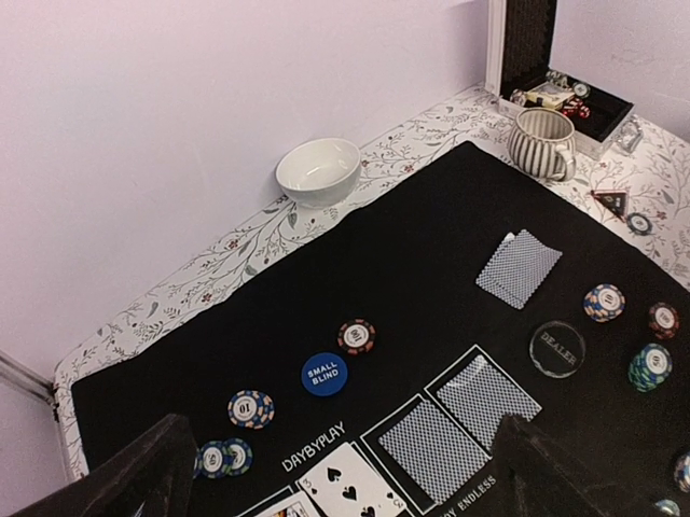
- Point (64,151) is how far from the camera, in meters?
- Looks like 0.326 m.
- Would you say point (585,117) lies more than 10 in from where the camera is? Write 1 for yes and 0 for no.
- 1
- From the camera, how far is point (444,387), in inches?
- Close to 12.8 in.
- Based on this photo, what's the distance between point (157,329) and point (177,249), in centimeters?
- 11.9 cm or so.
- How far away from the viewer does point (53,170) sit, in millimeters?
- It's about 328 mm away.
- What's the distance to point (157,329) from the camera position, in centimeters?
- Close to 45.1 cm.
